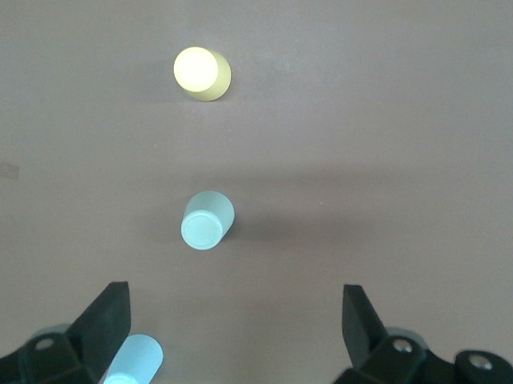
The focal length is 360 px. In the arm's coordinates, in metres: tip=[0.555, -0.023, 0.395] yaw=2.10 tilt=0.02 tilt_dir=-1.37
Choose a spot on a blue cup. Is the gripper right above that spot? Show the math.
Blue cup: pixel (208, 218)
Spot straight below the gripper: (260, 171)
Gap right in the picture ~ -0.067 m
Gap up in the picture ~ -0.050 m
Picture right, in the arm's axes = (cos(yaw), sin(yaw)) = (cos(2.10), sin(2.10)) = (-0.505, 0.863)
Picture up, in the arm's axes = (-sin(yaw), cos(yaw)) = (-0.863, -0.505)
Move = gap right * picture right + gap up * picture up = -0.067 * (-0.505, 0.863) + (-0.050) * (-0.863, -0.505) = (0.077, -0.033) m
Goal = tip + move = (0.555, -0.023) + (0.077, -0.033) = (0.632, -0.056) m
Distance to move = sqrt(0.077**2 + (-0.033)**2) = 0.084 m
Lined up (within 0.02 m)? 0.084 >= 0.02, so no
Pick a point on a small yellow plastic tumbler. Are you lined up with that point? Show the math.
Small yellow plastic tumbler: pixel (202, 71)
Spot straight below the gripper: (260, 171)
Gap right in the picture ~ -0.071 m
Gap up in the picture ~ 0.142 m
Picture right, in the arm's axes = (cos(yaw), sin(yaw)) = (cos(2.10), sin(2.10)) = (-0.505, 0.863)
Picture up, in the arm's axes = (-sin(yaw), cos(yaw)) = (-0.863, -0.505)
Move = gap right * picture right + gap up * picture up = -0.071 * (-0.505, 0.863) + 0.142 * (-0.863, -0.505) = (-0.087, -0.133) m
Goal = tip + move = (0.555, -0.023) + (-0.087, -0.133) = (0.468, -0.156) m
Distance to move = sqrt((-0.087)**2 + (-0.133)**2) = 0.159 m
Lined up (within 0.02 m)? 0.159 >= 0.02, so no
